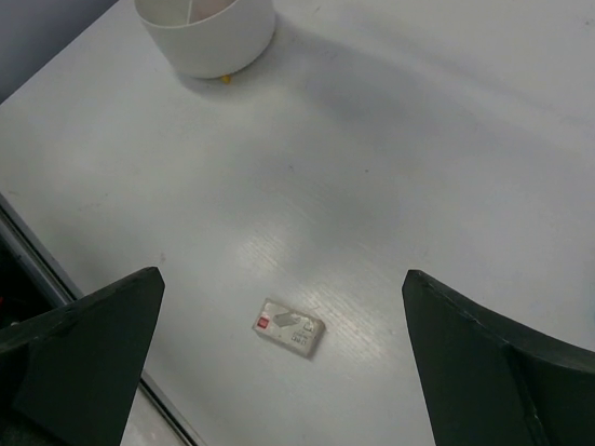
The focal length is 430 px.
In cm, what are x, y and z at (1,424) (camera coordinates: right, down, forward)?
(-5.0, 3.4, 7.1)

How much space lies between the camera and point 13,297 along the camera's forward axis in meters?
0.438

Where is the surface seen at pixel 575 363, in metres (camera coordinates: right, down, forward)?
(0.045, 0.023, 0.069)

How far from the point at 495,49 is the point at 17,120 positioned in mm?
609

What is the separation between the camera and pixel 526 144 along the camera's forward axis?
39.3 centimetres

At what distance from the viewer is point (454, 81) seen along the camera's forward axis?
0.441 metres

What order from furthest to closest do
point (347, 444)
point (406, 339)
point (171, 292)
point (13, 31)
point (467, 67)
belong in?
1. point (13, 31)
2. point (467, 67)
3. point (171, 292)
4. point (406, 339)
5. point (347, 444)

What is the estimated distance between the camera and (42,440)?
8.2 cm

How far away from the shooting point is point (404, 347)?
0.343 metres

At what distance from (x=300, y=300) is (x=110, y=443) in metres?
0.272

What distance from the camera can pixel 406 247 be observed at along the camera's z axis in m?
0.377

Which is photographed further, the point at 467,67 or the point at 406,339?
the point at 467,67

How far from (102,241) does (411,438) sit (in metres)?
0.359

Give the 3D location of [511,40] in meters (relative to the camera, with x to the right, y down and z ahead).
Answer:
(0.227, -0.194, 0.447)

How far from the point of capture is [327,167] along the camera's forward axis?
1.414ft

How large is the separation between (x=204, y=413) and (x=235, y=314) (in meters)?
0.086

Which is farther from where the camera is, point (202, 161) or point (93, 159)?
point (93, 159)

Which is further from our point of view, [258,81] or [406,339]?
[258,81]

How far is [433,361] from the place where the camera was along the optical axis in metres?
0.116

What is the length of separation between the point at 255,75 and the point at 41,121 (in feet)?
0.986

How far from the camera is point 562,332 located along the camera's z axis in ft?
1.054

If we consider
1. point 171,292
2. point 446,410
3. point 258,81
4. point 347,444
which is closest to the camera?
point 446,410

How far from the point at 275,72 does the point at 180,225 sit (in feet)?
0.699
